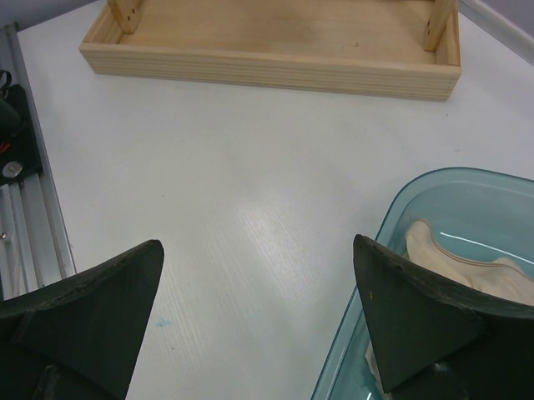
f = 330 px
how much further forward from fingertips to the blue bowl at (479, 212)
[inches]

Roughly 5.1 in ahead of the tips.

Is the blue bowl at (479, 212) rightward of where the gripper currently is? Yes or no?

Yes

